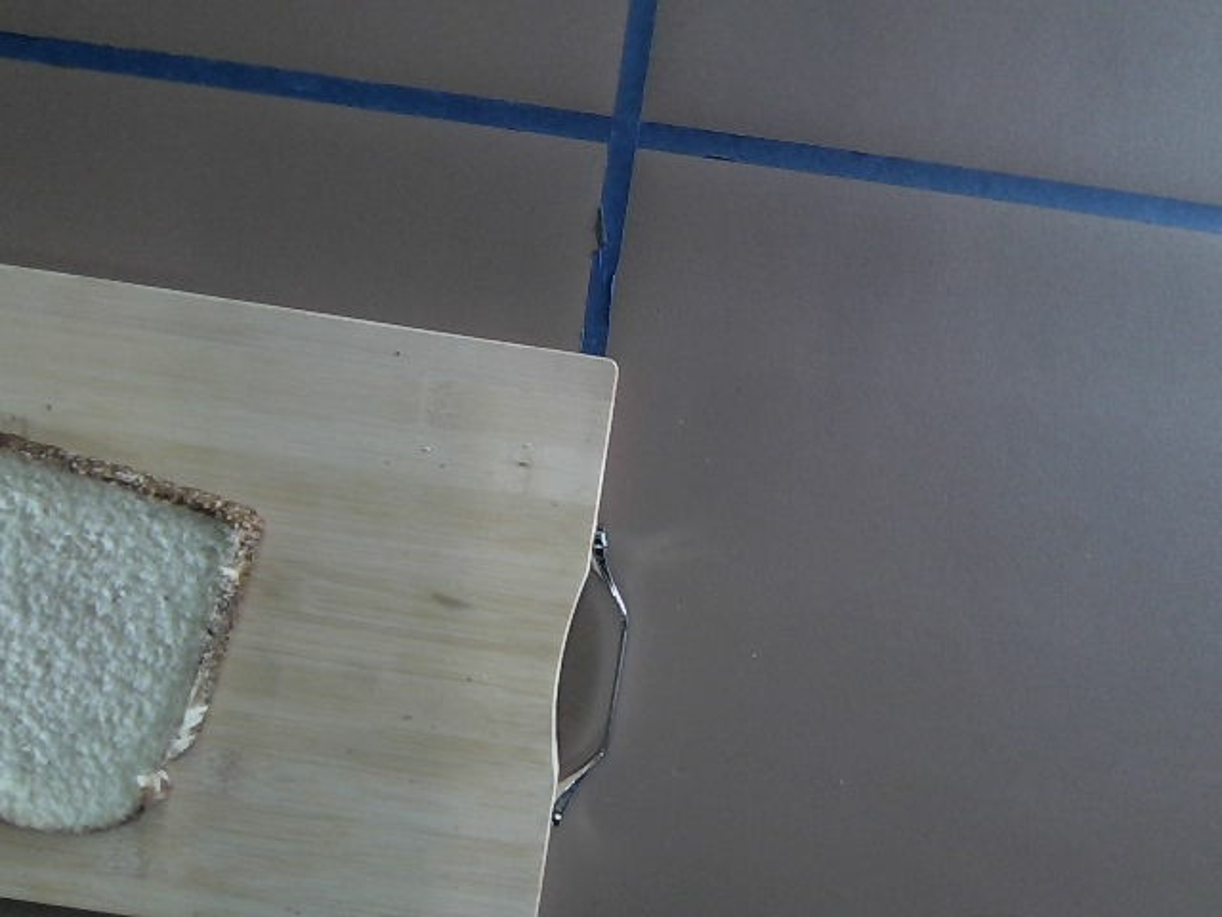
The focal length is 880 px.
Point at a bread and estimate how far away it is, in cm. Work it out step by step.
Position in the image: (125, 564)
Edges: (131, 469), (131, 816)
Size in pixels = 816 - 469 = 347 px
Actual size ~ 13.5 cm
Depth = focal length * actual size / size in pixels = 880 * 13.5 / 347 = 34.2 cm
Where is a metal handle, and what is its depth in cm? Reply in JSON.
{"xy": [569, 784], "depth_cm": 34.7}
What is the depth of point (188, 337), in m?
0.33
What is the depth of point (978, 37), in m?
0.33
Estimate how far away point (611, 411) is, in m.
0.33
